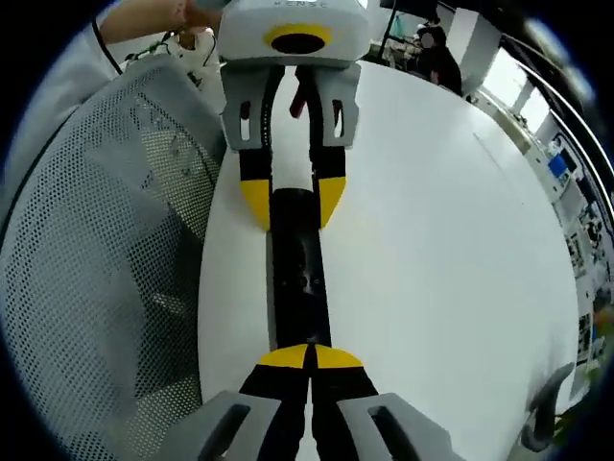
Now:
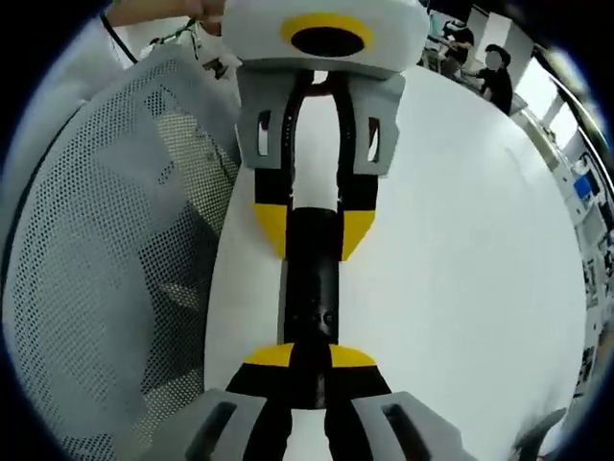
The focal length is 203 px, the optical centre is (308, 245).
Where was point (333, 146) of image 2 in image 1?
[306, 138]
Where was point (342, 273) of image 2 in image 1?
[323, 238]
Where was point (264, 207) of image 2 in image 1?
[248, 183]
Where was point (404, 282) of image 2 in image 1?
[382, 247]
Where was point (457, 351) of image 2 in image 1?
[447, 311]
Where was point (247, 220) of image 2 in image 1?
[233, 200]
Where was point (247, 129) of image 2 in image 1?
[232, 117]
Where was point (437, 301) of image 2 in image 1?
[418, 262]
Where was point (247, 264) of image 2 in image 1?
[234, 241]
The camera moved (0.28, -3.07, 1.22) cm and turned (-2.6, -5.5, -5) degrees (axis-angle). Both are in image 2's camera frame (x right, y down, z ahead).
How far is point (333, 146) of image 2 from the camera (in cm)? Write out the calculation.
Match in image 1: (306, 138)
Lens distortion: too large to triangulate
Depth ≈ 20.6 cm
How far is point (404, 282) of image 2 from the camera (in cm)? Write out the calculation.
Match in image 1: (382, 247)
Lens distortion: too large to triangulate
Depth ≈ 15.4 cm
